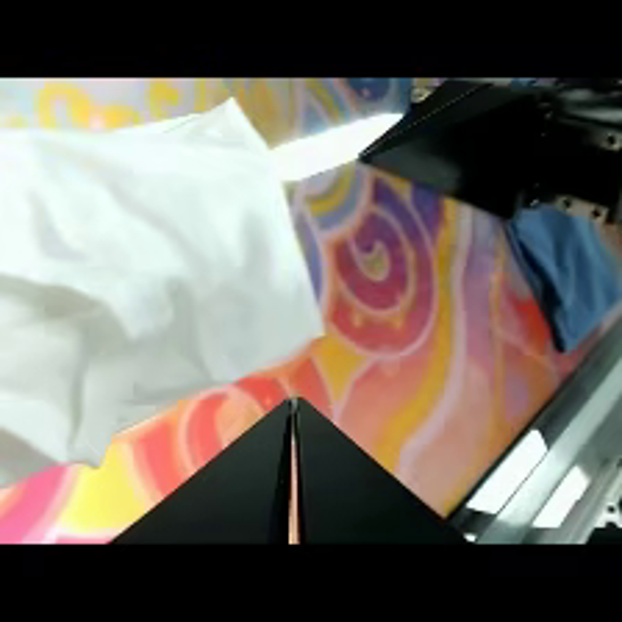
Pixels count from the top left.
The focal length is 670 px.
> Find the depth of the point at (101, 240). [inches] Leave out the unit.
17
> Give the range difference of the point at (370, 440) relative to the point at (159, 365). [inches] Leave out the unit.
6
> Guess how far the point at (215, 262) is from the lens. [inches] Leave out the unit.
20
> How far back from the lens is the point at (70, 515), in inches? Leave out the unit.
17
> Is the point at (245, 401) less than 51 in away from where the picture was taken?
Yes.
> Guess how far the point at (317, 267) is from the lens. [inches] Leave out the unit.
23
> Please compute the straight-line distance between the point at (70, 515) and the point at (101, 240). [inches] Leave out the unit.
7
> Straight-line distance, the point at (215, 262) to the point at (370, 440), in inches? Leave out the unit.
9
